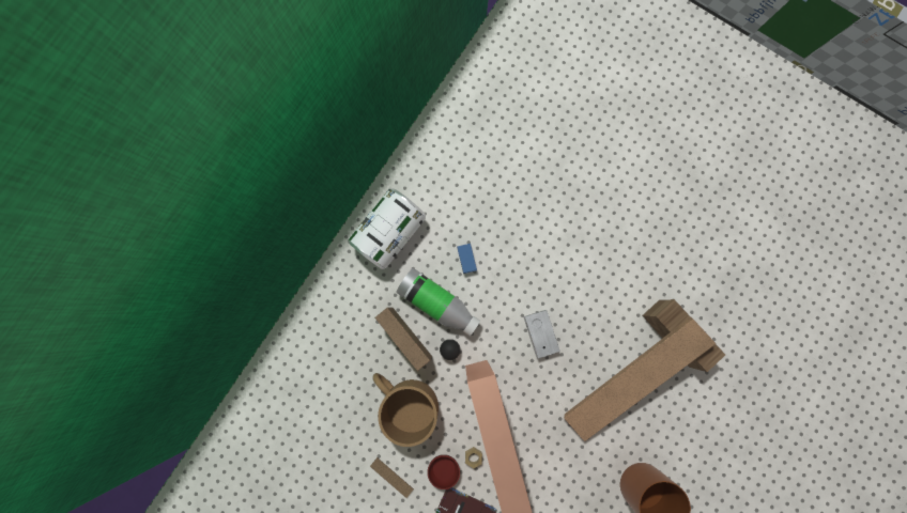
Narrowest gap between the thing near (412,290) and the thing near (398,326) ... 23 millimetres
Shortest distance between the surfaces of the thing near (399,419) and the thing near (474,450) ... 66 millimetres
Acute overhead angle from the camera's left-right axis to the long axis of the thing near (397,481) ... 40 degrees
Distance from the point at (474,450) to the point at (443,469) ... 59 millimetres
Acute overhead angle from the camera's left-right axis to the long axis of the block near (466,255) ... 76 degrees
